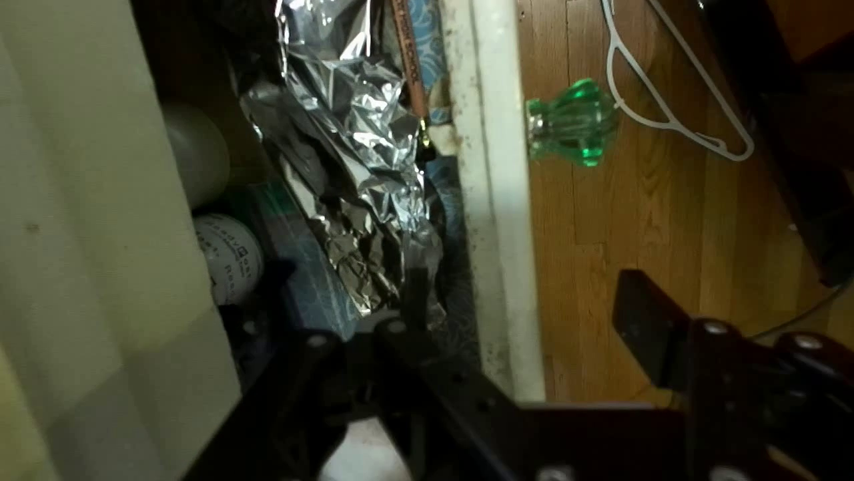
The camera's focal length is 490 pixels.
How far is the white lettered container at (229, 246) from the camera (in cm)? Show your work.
Physical span ~ 4.8 cm
Edge pixels: (220, 214), (244, 299)
Span in the image = sqrt((244 - 220)**2 + (299 - 214)**2) = 88 px
Distance from the camera = focal length * physical span / span in the image = 490 * 4.8 / 88 = 26.7 cm
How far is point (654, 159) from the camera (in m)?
0.878
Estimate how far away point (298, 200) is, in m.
0.240
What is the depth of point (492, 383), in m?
0.093
